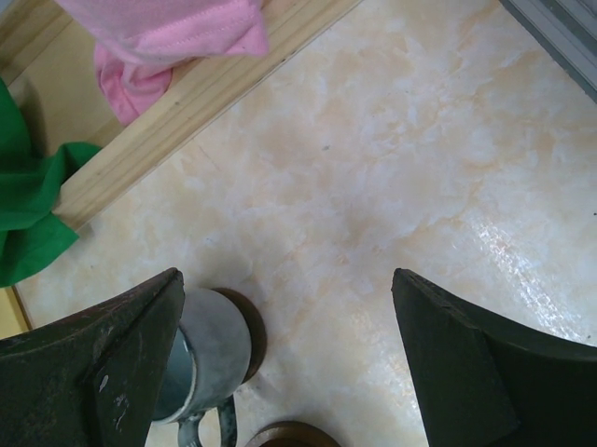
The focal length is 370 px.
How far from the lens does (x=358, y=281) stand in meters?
0.299

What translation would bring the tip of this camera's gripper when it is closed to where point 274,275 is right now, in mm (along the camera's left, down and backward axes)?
(17, 23, -175)

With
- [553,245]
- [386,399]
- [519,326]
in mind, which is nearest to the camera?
[519,326]

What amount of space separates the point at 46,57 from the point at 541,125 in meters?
0.523

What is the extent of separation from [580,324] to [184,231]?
0.331 metres

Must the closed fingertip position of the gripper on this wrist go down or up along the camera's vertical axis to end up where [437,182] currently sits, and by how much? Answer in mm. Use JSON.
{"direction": "up", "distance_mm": 54}

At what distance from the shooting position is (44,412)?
66 mm

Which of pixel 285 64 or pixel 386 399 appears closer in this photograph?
pixel 386 399

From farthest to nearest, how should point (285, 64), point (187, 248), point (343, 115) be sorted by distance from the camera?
point (187, 248) > point (285, 64) > point (343, 115)

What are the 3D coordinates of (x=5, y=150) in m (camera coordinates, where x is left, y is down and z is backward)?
(0.290, -0.075, -0.357)

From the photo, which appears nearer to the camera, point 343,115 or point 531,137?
point 531,137

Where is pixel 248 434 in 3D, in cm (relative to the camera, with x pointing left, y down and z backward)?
(4.4, 18.6, -32.4)

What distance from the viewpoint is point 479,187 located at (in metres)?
0.273

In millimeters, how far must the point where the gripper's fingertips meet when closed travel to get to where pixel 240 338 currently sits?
154

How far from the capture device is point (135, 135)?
1.045 feet

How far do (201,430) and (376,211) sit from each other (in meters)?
0.259

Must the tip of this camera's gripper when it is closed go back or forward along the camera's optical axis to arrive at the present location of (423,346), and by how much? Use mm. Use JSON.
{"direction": "back", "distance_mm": 33}

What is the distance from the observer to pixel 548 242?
0.256 metres

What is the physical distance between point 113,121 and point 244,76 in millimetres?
168

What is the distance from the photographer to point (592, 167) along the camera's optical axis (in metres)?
0.250

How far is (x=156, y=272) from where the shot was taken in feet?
1.205

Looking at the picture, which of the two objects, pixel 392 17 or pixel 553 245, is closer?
pixel 553 245

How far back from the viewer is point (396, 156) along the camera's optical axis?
0.294m

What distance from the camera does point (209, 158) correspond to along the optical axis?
1.160ft

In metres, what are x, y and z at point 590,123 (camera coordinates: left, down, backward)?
(-0.204, -0.072, -0.252)

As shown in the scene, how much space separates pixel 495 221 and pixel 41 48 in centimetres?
52.4

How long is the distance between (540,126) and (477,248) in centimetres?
9.9
